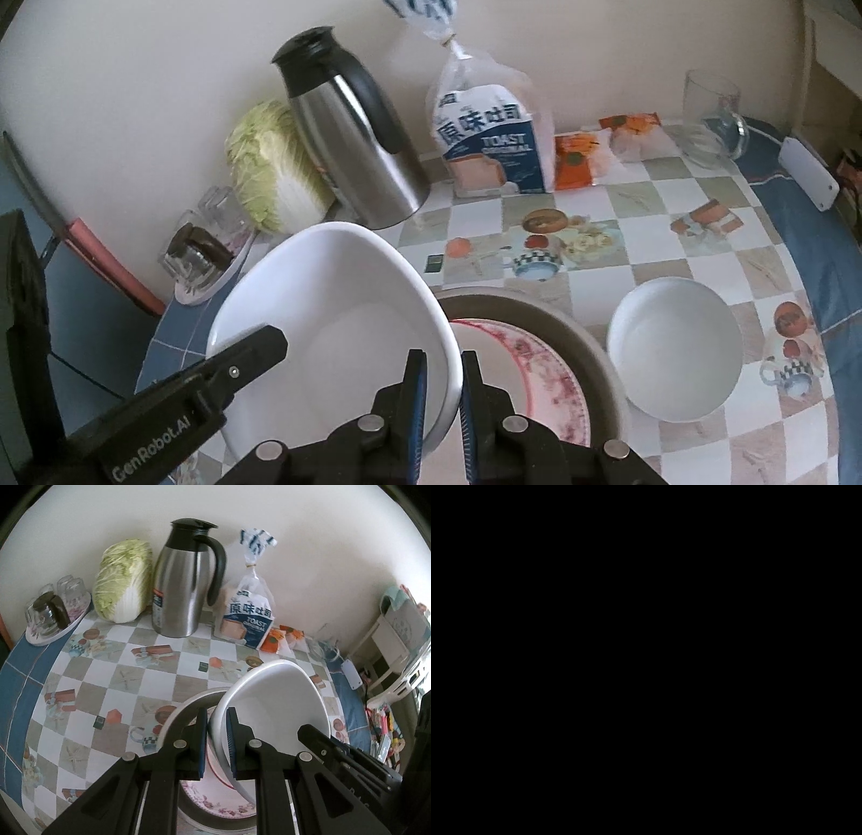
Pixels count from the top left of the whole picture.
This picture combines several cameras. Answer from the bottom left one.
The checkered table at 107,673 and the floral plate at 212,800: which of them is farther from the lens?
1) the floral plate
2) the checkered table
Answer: 2
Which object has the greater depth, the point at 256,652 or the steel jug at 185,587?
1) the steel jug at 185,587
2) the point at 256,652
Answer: 2
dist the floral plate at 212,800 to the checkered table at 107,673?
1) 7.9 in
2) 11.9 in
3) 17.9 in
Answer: 2
